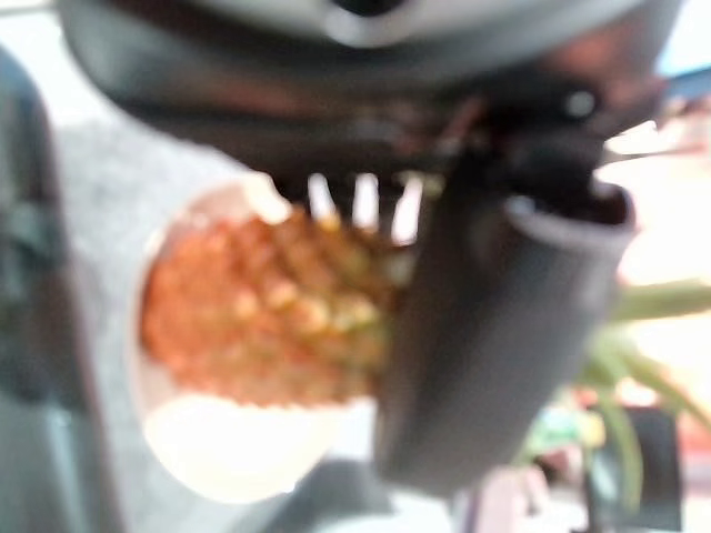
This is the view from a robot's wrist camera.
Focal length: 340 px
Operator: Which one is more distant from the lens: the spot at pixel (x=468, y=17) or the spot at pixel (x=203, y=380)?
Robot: the spot at pixel (x=203, y=380)
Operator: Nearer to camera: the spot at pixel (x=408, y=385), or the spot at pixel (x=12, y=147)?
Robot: the spot at pixel (x=408, y=385)
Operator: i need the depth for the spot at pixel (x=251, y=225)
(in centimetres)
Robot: ~12.3 cm
